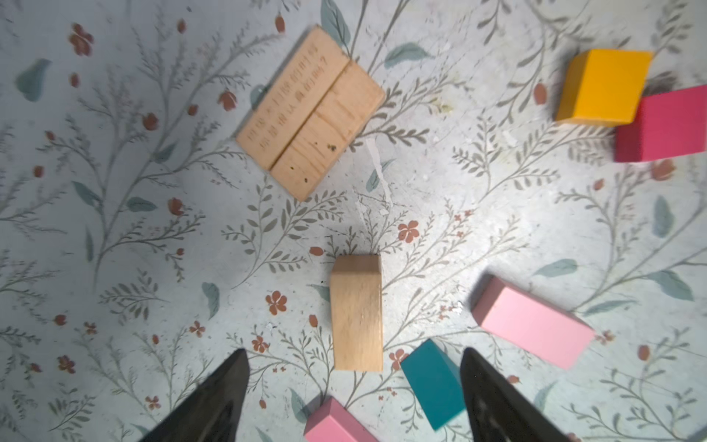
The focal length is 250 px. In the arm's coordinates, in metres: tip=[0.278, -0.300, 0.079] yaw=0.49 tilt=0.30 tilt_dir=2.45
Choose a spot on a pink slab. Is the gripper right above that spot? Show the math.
Pink slab: pixel (332, 425)
Where the gripper would land: (361, 299)
Offset right in the picture ≈ -0.022 m
Offset up in the picture ≈ -0.101 m
Picture right, in the arm's axes = (cos(yaw), sin(yaw)) = (cos(0.49), sin(0.49)) = (0.882, 0.471)
Picture up, in the arm's axes = (-sin(yaw), cos(yaw)) = (-0.471, 0.882)
Move = offset right × picture right + offset up × picture up = -0.022 × (0.882, 0.471) + (-0.101) × (-0.471, 0.882) = (0.028, -0.099) m
Goal = tip + move = (0.278, -0.300) + (0.028, -0.099) = (0.306, -0.399) m
Distance to move = √(0.028² + (-0.099)²) = 0.103 m
Lined up (within 0.02 m)? 0.103 ≥ 0.02, so no
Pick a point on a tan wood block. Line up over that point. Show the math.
Tan wood block: pixel (313, 69)
Where the gripper would land: (361, 299)
Offset right in the picture ≈ -0.027 m
Offset up in the picture ≈ 0.117 m
Picture right, in the arm's axes = (cos(yaw), sin(yaw)) = (cos(0.49), sin(0.49)) = (0.882, 0.471)
Picture up, in the arm's axes = (-sin(yaw), cos(yaw)) = (-0.471, 0.882)
Move = offset right × picture right + offset up × picture up = -0.027 × (0.882, 0.471) + 0.117 × (-0.471, 0.882) = (-0.079, 0.090) m
Goal = tip + move = (0.278, -0.300) + (-0.079, 0.090) = (0.199, -0.210) m
Distance to move = √((-0.079)² + 0.090²) = 0.120 m
Lined up before the move (within 0.02 m)? 0.120 ≥ 0.02, so no
